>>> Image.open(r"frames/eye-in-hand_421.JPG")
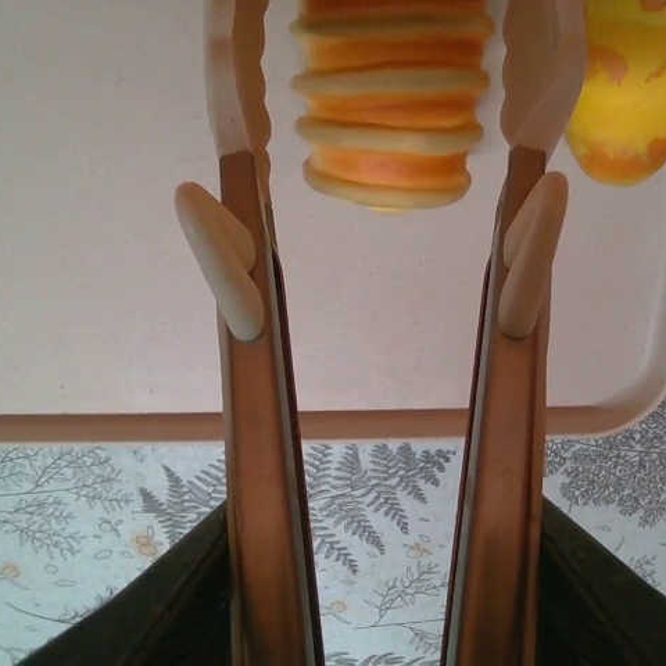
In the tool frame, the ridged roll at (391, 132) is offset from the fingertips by 4 mm right, 54 mm up and 96 mm forward.
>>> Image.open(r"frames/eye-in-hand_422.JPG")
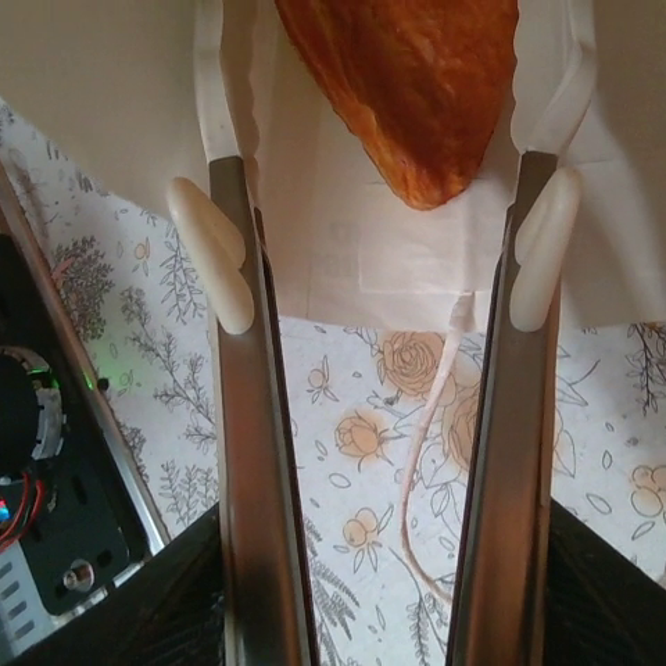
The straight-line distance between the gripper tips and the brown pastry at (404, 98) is 117 mm.
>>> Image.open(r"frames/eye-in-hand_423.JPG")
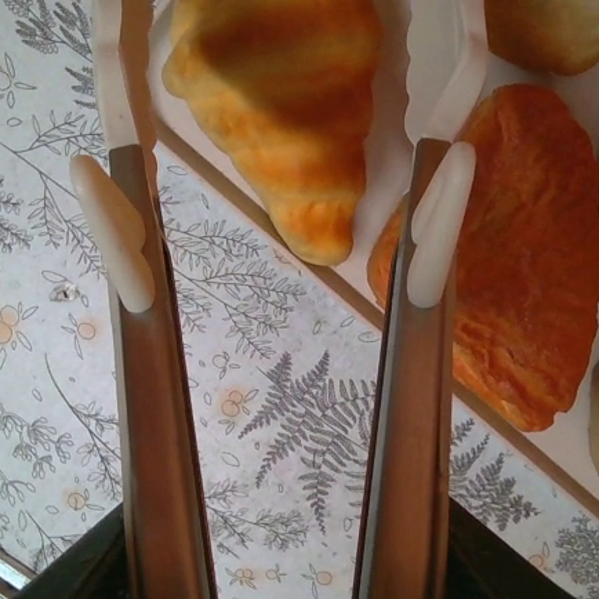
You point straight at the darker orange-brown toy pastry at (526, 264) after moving 94 mm right and 5 mm up.
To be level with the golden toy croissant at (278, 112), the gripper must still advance 137 mm.
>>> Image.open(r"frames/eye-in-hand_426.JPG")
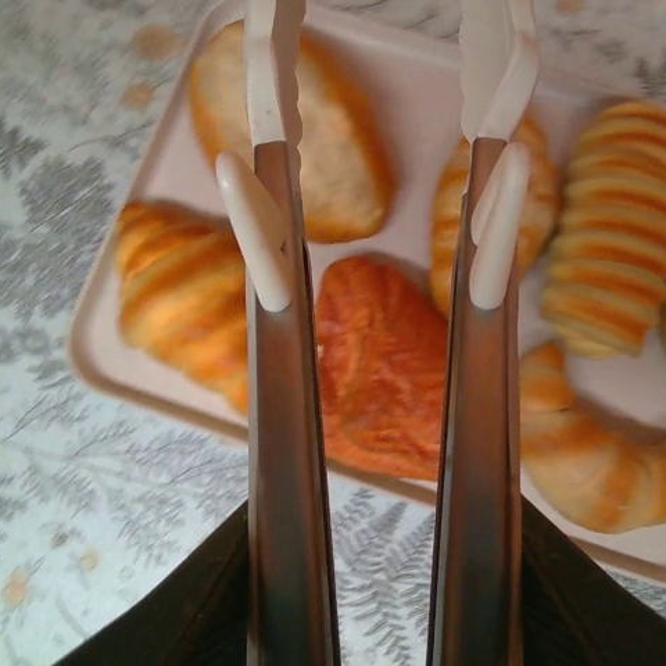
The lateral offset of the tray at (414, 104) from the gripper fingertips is 24 mm right.
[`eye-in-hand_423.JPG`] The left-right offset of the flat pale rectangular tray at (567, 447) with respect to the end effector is 143 mm right.
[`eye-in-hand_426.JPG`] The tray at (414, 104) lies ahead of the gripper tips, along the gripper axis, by 295 mm.
